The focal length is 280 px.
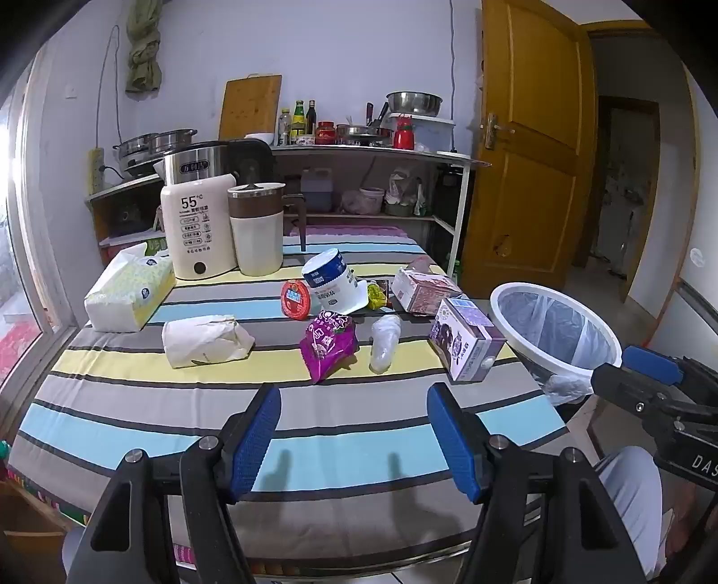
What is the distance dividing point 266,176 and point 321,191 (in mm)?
884

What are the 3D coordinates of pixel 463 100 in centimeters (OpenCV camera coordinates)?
(60.2, -118.9, 110.9)

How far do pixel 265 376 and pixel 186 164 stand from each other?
0.333 meters

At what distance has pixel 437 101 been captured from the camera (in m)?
0.949

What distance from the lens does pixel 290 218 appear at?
1330 millimetres

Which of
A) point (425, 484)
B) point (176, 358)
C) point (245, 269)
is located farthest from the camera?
point (245, 269)

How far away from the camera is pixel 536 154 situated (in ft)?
3.220

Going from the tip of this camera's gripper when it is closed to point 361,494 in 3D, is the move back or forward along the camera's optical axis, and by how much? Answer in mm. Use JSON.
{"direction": "forward", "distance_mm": 22}

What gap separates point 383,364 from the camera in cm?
24.7

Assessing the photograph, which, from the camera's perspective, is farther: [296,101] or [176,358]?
[296,101]

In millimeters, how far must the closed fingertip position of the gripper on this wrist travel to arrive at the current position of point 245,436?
64

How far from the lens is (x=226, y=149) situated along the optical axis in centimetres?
34.8

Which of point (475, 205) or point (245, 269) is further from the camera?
point (475, 205)

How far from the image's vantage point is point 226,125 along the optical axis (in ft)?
3.463

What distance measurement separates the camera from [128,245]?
93.7cm

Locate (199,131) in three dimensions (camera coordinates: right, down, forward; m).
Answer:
(-0.853, -0.993, 1.074)

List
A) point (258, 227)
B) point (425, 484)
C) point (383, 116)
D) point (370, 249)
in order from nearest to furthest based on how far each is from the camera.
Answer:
point (425, 484) < point (258, 227) < point (370, 249) < point (383, 116)

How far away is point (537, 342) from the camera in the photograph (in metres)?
0.452

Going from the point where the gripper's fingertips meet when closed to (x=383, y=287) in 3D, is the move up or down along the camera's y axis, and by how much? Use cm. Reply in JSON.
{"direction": "up", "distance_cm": 6.9}

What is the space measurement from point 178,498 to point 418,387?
0.219m

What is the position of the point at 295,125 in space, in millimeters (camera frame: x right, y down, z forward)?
(-300, -932, 1110)

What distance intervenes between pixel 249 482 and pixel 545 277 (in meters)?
1.781

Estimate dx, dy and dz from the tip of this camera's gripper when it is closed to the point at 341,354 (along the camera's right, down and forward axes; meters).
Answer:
(-0.012, 0.000, 0.108)

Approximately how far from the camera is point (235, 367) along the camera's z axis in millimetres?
246

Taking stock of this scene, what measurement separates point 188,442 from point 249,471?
143 millimetres

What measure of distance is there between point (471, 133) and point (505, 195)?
45.6cm

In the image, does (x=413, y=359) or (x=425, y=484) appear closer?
(x=425, y=484)
